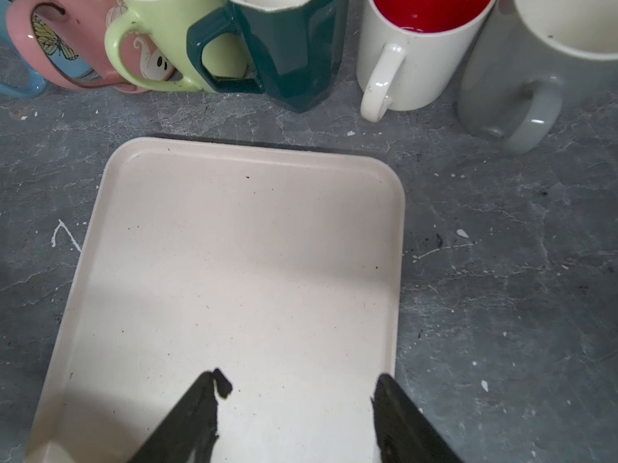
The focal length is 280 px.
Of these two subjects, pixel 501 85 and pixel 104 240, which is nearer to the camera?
pixel 501 85

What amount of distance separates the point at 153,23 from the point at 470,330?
0.309 meters

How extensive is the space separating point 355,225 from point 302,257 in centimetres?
5.1

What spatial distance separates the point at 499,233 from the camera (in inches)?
9.12

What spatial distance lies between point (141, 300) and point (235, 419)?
0.397 feet

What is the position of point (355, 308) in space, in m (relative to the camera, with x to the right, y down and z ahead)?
(0.035, 0.056, 0.225)

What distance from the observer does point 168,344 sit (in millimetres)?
229

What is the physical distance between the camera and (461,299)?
22.4 centimetres

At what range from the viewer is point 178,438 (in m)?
0.063

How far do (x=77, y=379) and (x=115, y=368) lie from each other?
3.5 centimetres

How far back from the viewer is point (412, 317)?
0.734 ft

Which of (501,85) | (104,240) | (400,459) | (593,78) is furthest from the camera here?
(104,240)

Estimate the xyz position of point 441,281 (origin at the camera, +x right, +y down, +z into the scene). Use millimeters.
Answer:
(104, 37, 227)

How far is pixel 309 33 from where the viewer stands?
169 millimetres

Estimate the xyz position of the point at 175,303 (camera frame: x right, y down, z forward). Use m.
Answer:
(-0.114, 0.057, 0.235)

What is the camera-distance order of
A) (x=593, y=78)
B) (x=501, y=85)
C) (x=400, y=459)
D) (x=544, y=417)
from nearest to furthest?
(x=400, y=459), (x=593, y=78), (x=501, y=85), (x=544, y=417)

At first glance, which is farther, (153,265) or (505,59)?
(153,265)

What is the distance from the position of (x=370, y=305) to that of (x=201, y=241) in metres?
0.151

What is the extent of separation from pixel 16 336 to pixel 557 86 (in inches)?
17.25

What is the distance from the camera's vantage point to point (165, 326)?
0.759ft

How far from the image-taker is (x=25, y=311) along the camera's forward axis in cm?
24.5

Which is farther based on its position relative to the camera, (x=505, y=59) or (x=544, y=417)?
(x=544, y=417)

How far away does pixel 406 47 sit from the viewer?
0.184 metres
